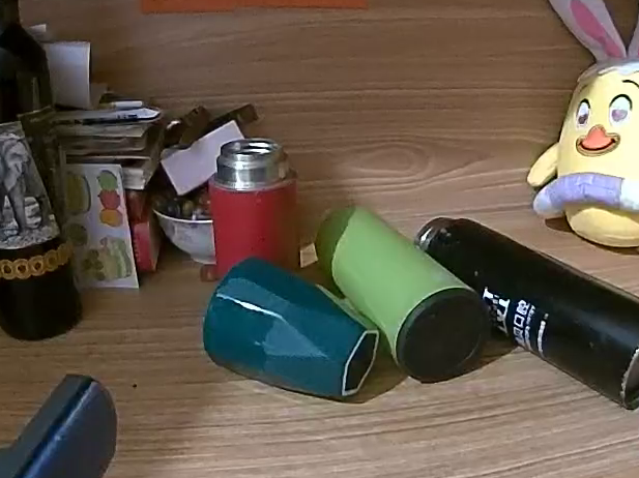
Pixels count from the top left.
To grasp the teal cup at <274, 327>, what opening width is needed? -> 6 cm
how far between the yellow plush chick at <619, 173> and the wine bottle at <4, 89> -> 47 cm
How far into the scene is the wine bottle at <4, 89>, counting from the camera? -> 35 cm
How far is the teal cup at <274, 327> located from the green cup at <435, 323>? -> 9 cm
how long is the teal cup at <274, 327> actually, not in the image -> 10 cm
